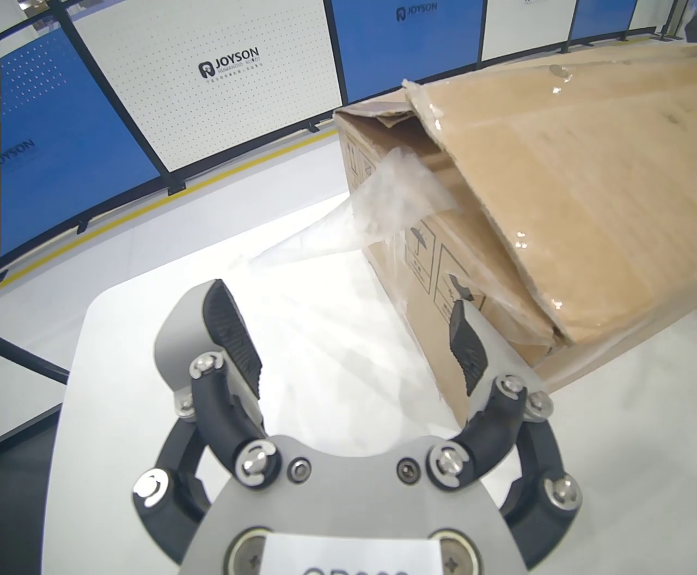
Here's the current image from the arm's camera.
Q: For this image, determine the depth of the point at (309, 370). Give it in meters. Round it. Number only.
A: 0.26
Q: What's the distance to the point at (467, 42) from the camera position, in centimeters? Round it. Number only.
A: 230
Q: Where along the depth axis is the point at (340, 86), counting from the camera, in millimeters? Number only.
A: 2092
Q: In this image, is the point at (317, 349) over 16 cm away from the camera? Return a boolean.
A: True
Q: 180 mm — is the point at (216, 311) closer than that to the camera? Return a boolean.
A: True
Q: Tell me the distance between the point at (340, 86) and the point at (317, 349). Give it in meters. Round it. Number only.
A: 2.52
